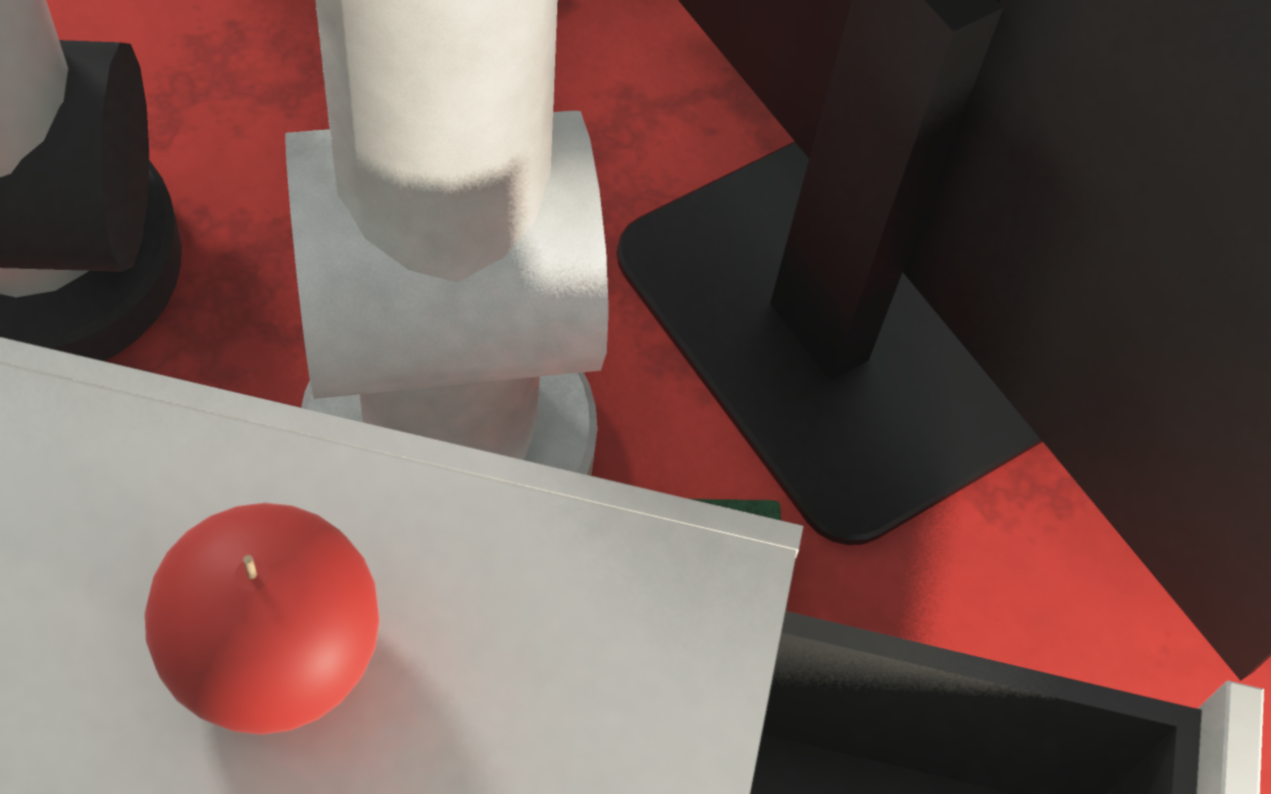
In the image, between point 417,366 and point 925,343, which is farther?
point 925,343

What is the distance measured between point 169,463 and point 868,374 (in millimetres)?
446

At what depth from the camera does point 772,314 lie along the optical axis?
0.934m

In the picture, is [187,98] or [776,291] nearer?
[776,291]

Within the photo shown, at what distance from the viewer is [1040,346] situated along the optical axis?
2.562 feet

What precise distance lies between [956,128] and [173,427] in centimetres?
36.2

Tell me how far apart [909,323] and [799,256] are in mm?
90

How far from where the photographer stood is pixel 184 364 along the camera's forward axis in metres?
0.903

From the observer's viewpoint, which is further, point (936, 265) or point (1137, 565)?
point (1137, 565)

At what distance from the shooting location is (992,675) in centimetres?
59.0

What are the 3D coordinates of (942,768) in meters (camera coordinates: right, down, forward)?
(0.115, 0.140, 0.666)

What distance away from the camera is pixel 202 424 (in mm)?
575

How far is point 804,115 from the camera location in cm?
86.9

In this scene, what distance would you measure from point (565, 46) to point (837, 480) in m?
0.315

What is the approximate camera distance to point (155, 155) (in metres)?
0.965

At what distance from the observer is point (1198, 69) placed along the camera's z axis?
0.615 m

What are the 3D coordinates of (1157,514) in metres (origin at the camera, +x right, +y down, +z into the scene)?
(0.224, 0.050, 0.761)
